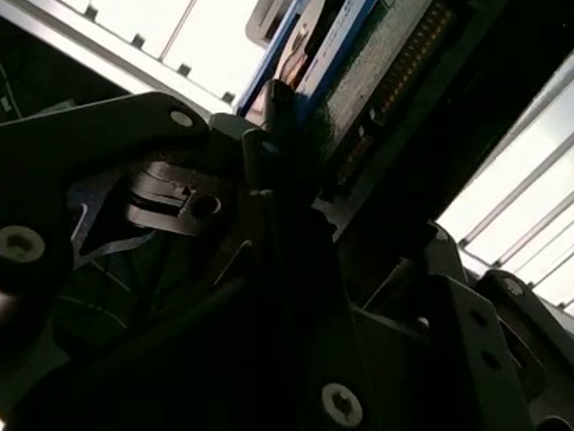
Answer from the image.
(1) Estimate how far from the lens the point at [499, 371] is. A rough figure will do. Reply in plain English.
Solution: It's about 9 cm away.
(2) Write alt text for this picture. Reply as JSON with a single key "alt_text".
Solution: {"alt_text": "Dark gripper linkages in front of a piece of hardware with blue edges, with bright white lined areas behind"}
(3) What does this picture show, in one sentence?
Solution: It shows a close, dimly lit view of black gripper parts in front of a piece of hardware with blue edges, with bright white lined areas in the background.
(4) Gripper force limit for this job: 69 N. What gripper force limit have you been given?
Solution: The gripper force limit is 69 N.
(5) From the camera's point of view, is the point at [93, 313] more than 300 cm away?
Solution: no
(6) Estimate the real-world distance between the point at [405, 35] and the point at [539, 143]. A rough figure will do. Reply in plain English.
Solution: Somewhere around 37 cm.
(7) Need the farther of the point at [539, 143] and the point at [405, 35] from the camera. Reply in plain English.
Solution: Farther: the point at [539, 143]
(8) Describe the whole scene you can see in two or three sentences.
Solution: Dark mechanical linkages with round metal fasteners, likely part of the gripper, fill much of the view. Beyond them, near the top, is a piece of hardware with blue edges, a grey surface and a dark strip with a row of small golden marks. Bright white areas crossed by thin lines show in the upper left and on the right, while the rest is in deep shadow.
